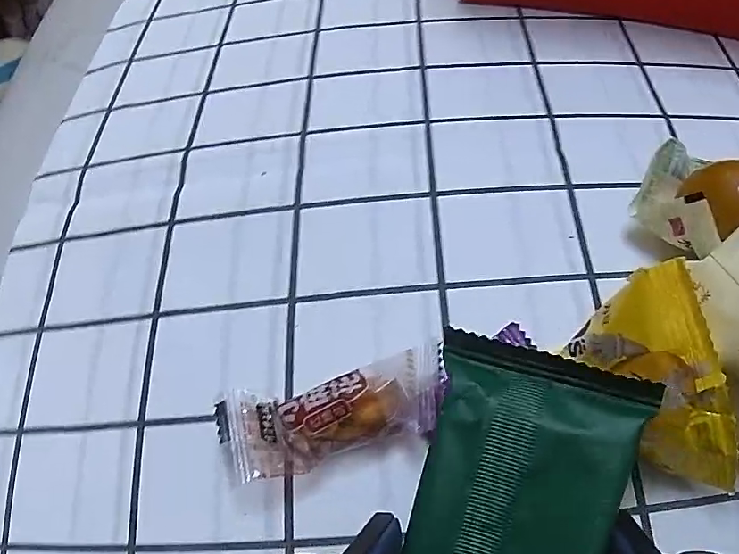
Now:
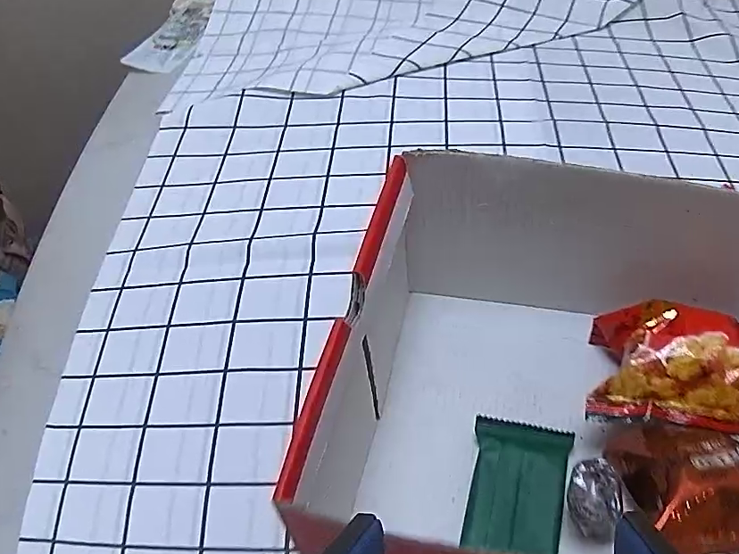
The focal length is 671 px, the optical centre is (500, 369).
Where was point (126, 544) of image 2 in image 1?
[236, 4]
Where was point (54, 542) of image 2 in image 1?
[150, 21]
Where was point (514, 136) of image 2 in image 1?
out of view
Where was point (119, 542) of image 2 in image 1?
[228, 4]
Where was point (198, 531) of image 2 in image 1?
out of view
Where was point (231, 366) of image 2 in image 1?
out of view
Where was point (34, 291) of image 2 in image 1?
out of view
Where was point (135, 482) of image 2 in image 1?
out of view
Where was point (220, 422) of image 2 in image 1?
out of view
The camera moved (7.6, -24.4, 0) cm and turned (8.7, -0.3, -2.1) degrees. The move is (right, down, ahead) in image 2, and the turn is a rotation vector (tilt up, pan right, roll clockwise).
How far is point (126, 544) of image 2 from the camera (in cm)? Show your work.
Same point in image 1: (236, 4)
Lens distortion: too large to triangulate
Estimated depth ≈ 31.6 cm
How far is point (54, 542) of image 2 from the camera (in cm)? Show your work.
Same point in image 1: (150, 21)
Lens distortion: too large to triangulate
Estimated depth ≈ 30.9 cm
